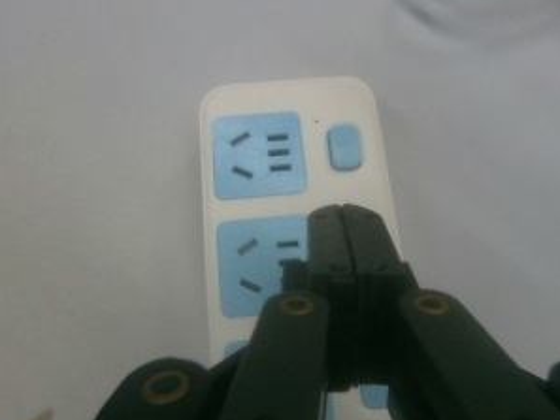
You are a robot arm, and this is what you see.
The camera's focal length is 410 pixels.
- depth from camera for the blue switch located at (x=344, y=145)
Use inches.
- 6.2 inches
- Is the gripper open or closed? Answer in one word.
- Closed
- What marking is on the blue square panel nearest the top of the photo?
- Five dark slots
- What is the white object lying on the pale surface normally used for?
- It is used to plug in several electrical devices at once.
